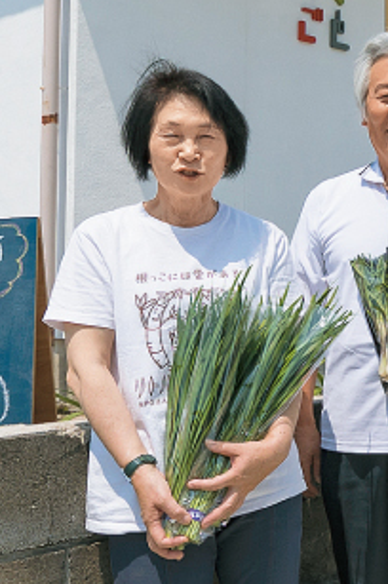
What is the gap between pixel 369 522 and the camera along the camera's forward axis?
8.90ft

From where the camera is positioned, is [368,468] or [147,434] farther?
[368,468]

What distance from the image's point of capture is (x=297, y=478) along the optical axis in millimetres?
2437

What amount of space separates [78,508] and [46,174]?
319cm

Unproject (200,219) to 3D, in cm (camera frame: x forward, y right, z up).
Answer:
(245, 2, 16)

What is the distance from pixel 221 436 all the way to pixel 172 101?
2.45 ft

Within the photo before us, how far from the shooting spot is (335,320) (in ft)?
8.07

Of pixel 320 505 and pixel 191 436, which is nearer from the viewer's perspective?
pixel 191 436

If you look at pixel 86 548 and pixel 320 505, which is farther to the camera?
pixel 320 505

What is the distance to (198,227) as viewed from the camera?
8.03 feet

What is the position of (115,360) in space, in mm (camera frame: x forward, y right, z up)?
(2392, -176, -154)

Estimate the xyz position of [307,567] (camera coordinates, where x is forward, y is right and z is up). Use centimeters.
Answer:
(317, 34, -84)

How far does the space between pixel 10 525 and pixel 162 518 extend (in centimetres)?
42

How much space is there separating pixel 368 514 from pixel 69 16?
3.66 metres

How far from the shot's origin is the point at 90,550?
2.56m

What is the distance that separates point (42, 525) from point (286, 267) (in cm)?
84

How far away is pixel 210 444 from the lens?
222 centimetres

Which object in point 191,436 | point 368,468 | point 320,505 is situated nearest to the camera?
point 191,436

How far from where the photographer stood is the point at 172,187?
238 centimetres

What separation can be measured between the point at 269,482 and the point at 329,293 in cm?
56

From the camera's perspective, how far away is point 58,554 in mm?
2494

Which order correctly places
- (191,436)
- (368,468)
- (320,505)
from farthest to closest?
(320,505), (368,468), (191,436)

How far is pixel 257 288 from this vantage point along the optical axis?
242 centimetres
